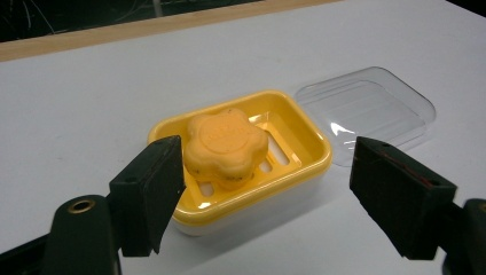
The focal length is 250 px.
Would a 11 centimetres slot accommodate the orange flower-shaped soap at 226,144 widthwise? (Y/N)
Y
